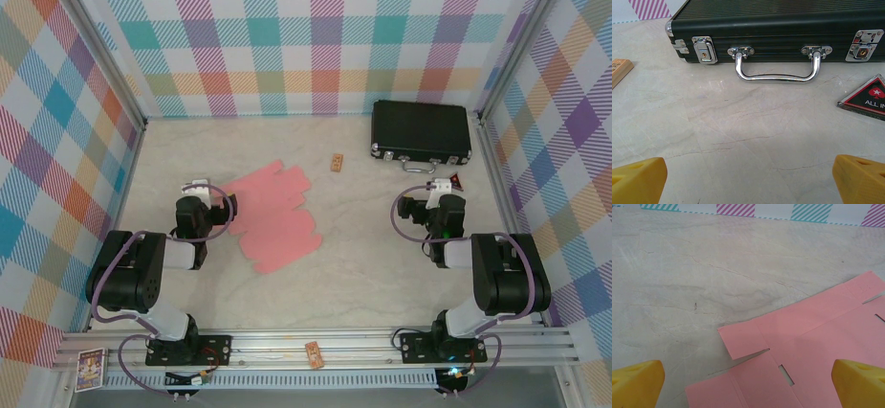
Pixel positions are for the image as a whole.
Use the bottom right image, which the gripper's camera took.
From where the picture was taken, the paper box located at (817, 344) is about 0.18 m away.
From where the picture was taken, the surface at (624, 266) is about 0.23 m away.
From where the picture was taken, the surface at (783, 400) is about 0.14 m away.
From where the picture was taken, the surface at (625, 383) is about 0.07 m away.
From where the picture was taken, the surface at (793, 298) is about 0.22 m away.
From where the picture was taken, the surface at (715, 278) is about 0.23 m away.
